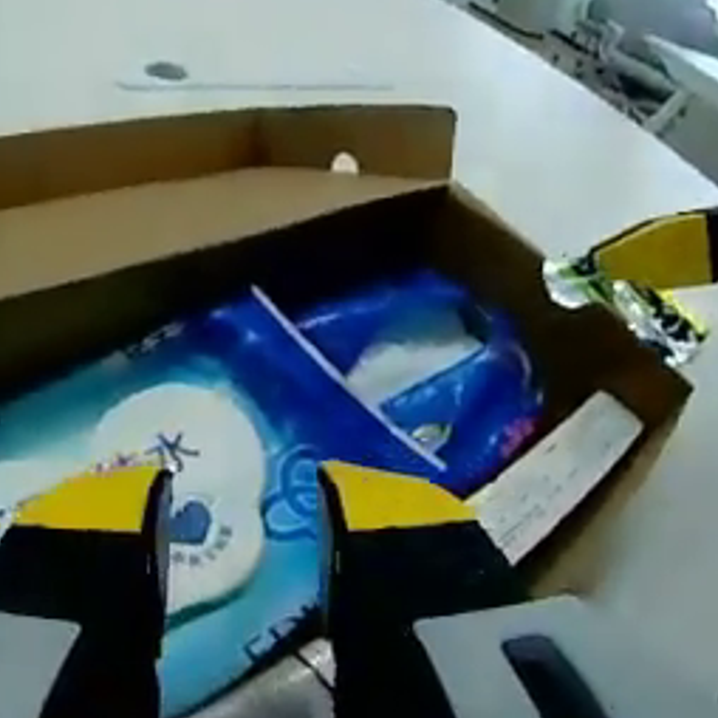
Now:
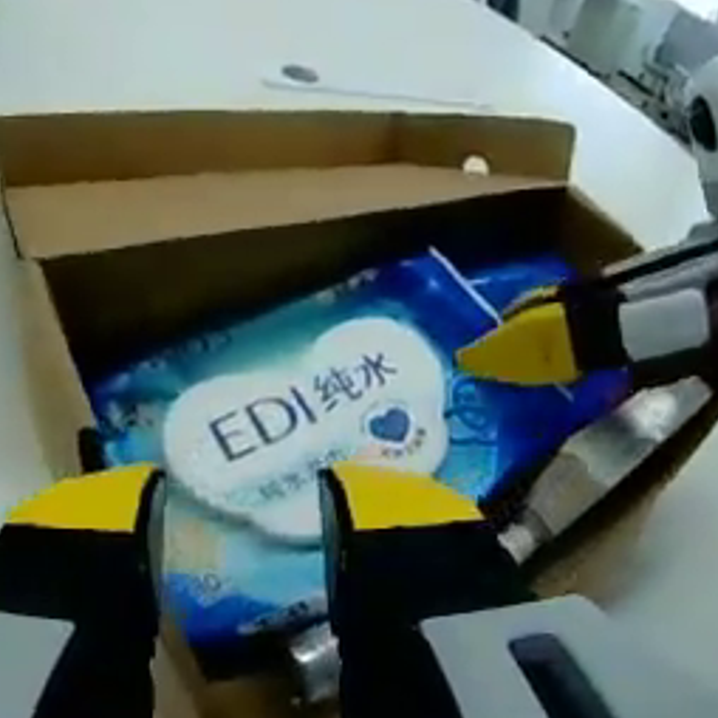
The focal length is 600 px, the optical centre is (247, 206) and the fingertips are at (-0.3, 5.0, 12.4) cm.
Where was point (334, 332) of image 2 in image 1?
[129, 403]
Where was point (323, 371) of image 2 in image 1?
[108, 457]
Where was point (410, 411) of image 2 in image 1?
[213, 505]
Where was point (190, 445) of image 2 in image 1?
out of view
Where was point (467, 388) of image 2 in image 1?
[303, 464]
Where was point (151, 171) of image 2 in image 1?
out of view
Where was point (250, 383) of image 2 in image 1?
[28, 471]
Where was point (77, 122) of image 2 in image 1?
out of view
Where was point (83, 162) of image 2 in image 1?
out of view
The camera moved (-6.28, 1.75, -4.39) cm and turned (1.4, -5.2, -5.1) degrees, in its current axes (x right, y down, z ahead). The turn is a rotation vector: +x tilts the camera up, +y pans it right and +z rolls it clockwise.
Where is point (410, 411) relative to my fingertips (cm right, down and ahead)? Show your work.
In image 1: (213, 505)
Lens distortion: too large to triangulate
Depth by eye ≈ 20.6 cm
Right of the camera ≈ 6.0 cm
Down from the camera ≈ 7.6 cm
From the fingertips = (right, down, depth) − fingertips = (6.0, 7.6, 20.6) − (-0.3, 5.0, 12.4) = (6.3, 2.6, 8.2) cm
Would closing now pinch that exact spot? no
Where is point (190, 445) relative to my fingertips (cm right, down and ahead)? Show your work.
In image 1: out of view, so can't triangulate
Depth by eye ≈ 19.1 cm
Right of the camera ≈ -1.9 cm
Down from the camera ≈ 8.1 cm
From the fingertips = (right, down, depth) − fingertips = (-1.9, 8.1, 19.1) − (-0.3, 5.0, 12.4) = (-1.6, 3.1, 6.7) cm
Would closing now pinch that exact spot? no
